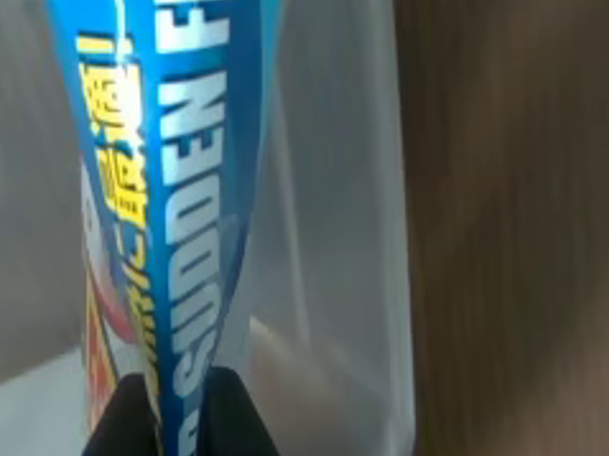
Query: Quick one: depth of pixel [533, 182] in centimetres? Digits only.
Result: 31.9
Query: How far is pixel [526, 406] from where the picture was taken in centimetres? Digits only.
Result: 37.2
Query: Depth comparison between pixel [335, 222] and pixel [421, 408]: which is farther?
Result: pixel [421, 408]
